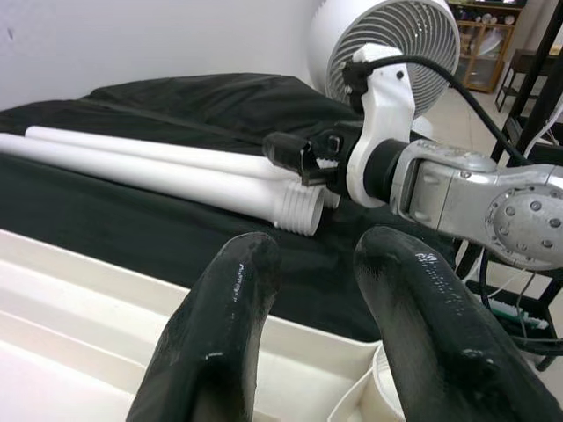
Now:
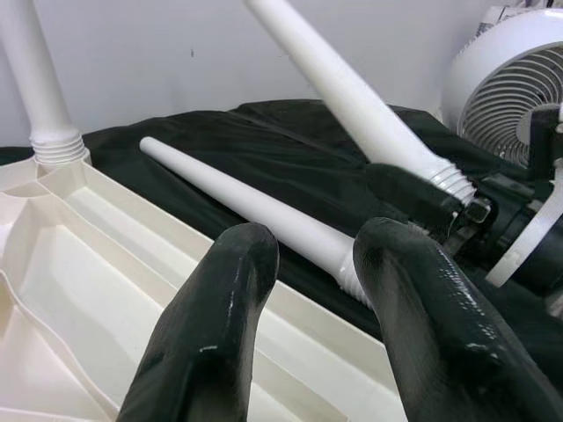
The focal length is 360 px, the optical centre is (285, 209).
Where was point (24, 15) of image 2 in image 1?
out of view
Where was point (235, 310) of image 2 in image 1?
on the gripper
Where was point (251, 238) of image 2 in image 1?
on the gripper
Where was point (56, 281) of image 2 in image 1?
out of view
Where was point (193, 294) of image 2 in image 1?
on the gripper
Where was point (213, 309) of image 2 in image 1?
on the gripper
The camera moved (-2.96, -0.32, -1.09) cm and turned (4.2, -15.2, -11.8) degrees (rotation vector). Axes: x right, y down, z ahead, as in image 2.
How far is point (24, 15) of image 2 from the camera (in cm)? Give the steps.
Match in image 1: out of view, so can't triangulate
Depth: about 34.5 cm
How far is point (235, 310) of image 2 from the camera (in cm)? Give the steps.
Match in image 1: it moves with the camera, so can't triangulate
Depth: about 6.2 cm
